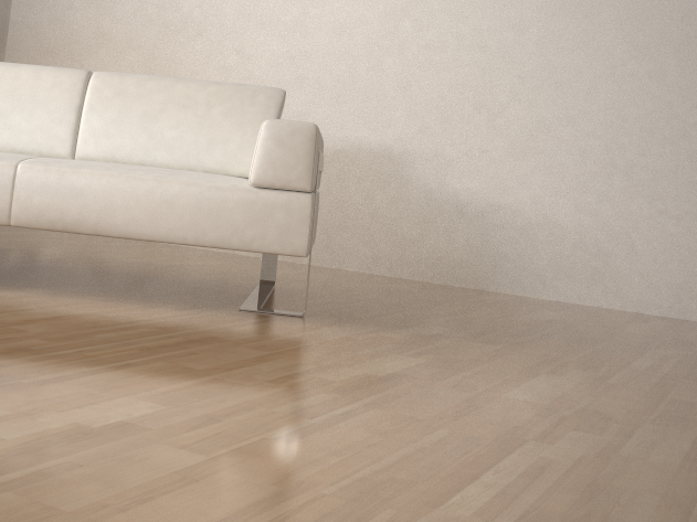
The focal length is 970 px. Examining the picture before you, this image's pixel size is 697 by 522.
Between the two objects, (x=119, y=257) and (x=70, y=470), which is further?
(x=119, y=257)

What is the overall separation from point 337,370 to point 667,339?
1612 millimetres

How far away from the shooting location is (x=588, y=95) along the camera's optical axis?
4.22 meters

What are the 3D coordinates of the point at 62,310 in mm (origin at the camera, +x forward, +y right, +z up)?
(2608, -765, -134)

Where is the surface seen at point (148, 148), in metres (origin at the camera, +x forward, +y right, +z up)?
(3.40, -0.71, 0.39)

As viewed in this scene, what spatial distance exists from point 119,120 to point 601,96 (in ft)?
6.80

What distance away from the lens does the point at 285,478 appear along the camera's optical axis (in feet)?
4.63

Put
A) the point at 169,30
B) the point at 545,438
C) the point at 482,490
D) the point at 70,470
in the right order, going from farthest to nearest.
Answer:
the point at 169,30
the point at 545,438
the point at 482,490
the point at 70,470

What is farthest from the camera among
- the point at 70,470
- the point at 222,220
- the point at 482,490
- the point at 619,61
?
the point at 619,61

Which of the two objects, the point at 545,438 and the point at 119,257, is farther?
the point at 119,257

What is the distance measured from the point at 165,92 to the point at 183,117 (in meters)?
0.13

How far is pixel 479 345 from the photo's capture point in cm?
281

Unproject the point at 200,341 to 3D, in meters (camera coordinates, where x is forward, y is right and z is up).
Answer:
(2.38, -0.36, -0.19)

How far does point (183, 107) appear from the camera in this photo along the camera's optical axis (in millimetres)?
3425

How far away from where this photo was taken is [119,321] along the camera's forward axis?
99.9 inches

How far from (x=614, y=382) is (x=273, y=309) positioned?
1.07 meters

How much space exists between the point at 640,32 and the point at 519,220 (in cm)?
96

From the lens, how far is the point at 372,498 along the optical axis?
138 cm

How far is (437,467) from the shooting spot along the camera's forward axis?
1.56 m

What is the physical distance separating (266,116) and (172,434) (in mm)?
2027

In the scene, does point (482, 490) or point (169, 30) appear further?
point (169, 30)

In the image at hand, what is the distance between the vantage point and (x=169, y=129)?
341cm

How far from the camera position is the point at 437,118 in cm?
450
